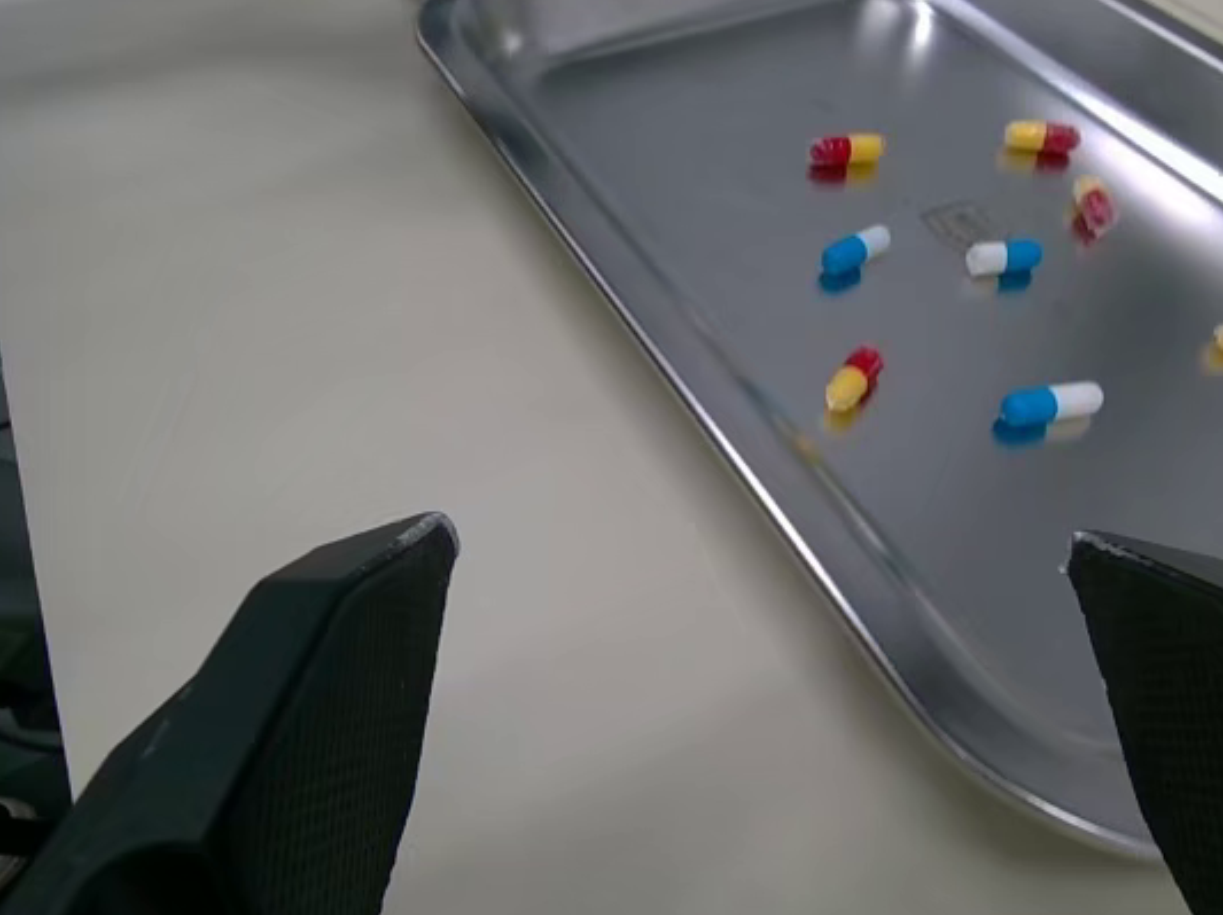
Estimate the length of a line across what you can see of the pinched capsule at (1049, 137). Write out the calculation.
Real span ≈ 2.1 cm
Opposite edges: (1006, 137), (1079, 137)
Span in pixels = 1079 − 1006 = 73 px
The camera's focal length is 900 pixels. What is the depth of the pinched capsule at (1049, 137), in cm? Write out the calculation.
Depth = focal length × real span ÷ span in pixels = 900 × 2.1 ÷ 73 = 25.9 cm
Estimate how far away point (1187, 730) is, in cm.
7.8
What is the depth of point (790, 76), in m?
0.285
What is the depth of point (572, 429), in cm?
18.9
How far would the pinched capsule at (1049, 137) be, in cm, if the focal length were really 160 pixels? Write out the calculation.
Depth = focal length × real span ÷ span in pixels = 160 × 2.1 ÷ 73 = 4.6 cm
